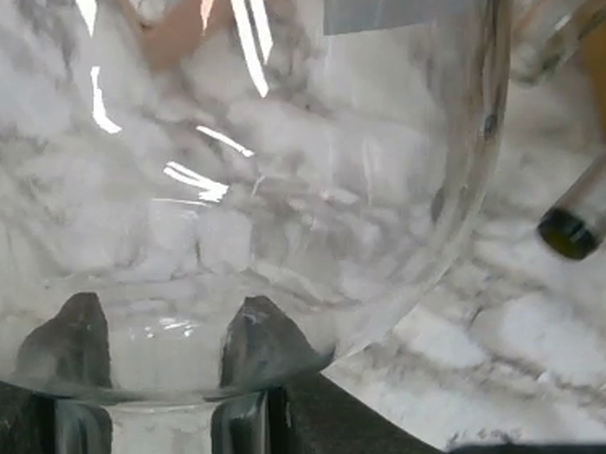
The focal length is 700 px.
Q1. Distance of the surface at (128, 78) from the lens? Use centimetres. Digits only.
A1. 7.9

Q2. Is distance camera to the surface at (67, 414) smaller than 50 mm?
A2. no

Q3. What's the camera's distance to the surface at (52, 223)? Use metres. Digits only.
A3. 0.084

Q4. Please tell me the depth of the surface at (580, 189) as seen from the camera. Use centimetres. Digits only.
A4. 36.6

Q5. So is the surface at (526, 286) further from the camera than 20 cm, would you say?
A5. yes

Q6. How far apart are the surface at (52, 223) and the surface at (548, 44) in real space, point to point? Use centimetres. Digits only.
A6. 28.0

